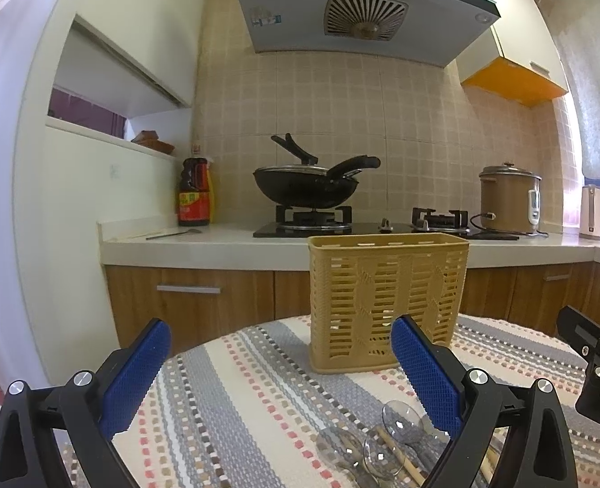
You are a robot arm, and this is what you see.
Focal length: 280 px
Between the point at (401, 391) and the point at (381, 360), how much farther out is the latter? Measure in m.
0.040 metres
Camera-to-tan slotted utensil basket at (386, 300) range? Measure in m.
0.268 metres
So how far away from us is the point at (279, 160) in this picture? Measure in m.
1.048 metres
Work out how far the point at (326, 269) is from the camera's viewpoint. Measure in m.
0.261 metres
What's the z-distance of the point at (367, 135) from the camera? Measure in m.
1.035 metres
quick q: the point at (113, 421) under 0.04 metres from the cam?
no
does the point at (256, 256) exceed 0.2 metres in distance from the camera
yes
